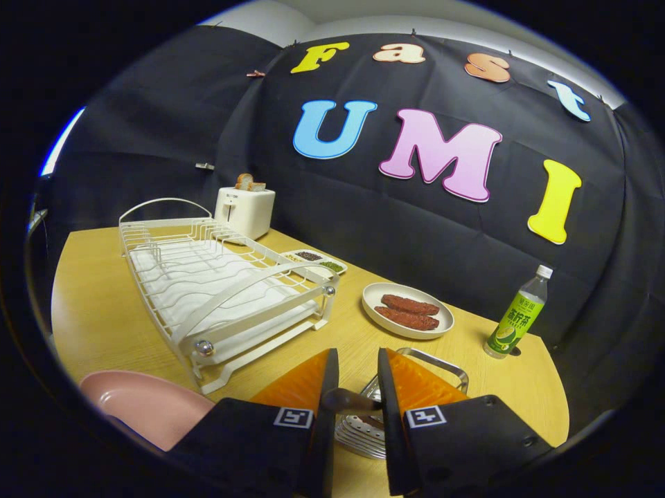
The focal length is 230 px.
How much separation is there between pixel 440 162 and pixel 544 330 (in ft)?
2.472

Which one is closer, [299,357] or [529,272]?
[299,357]

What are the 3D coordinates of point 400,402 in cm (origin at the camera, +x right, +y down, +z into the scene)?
(2.6, 7.5, 7.2)

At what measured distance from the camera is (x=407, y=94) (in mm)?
564

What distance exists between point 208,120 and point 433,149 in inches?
40.62

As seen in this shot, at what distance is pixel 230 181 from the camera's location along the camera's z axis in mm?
935

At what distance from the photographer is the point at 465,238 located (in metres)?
0.568

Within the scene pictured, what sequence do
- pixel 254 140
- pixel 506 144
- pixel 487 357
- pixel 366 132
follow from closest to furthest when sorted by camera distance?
1. pixel 487 357
2. pixel 506 144
3. pixel 366 132
4. pixel 254 140

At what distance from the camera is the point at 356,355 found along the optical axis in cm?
28.8

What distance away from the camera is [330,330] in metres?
0.339

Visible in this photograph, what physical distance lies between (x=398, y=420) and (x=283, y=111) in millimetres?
1072

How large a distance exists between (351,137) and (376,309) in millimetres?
622

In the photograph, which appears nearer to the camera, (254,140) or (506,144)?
(506,144)

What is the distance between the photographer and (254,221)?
1.994 ft

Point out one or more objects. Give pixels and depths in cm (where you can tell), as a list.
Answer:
- metal basket (445,364)
- white dish rack (217,291)
- white toaster (245,209): 55.0 cm
- green bottle (519,315): 27.4 cm
- pink plate (147,408)
- spoon (345,400)

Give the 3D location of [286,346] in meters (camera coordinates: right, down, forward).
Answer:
(-0.067, 0.151, 0.281)

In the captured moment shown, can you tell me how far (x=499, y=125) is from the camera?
0.455 metres

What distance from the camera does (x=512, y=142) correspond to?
0.449 m
